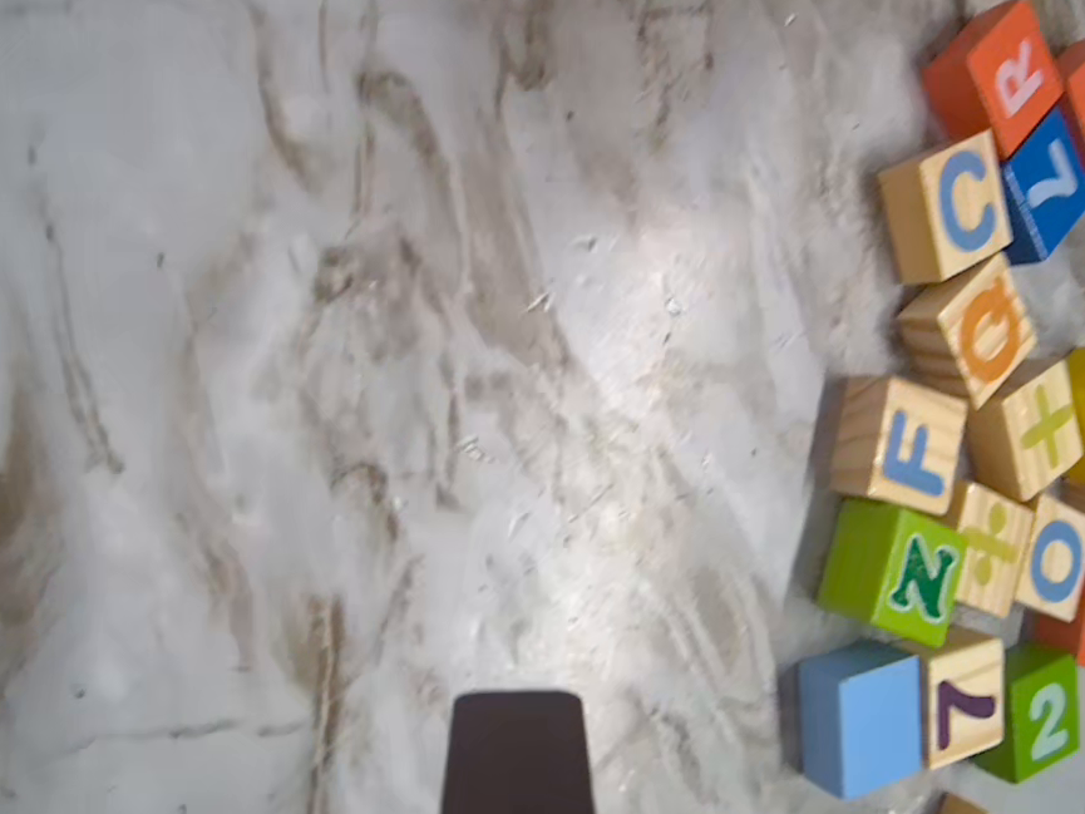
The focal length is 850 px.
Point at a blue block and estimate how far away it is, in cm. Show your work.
Position in the image: (862, 687)
Opposite edges: (800, 721), (921, 717)
Span in the image = sqrt((921 - 800)**2 + (721 - 717)**2) = 121 px
True span ~ 3.3 cm
Distance from the camera = focal length * true span / span in the image = 850 * 3.3 / 121 = 23.2 cm
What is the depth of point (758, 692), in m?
0.219
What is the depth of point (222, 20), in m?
0.154
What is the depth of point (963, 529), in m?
0.230
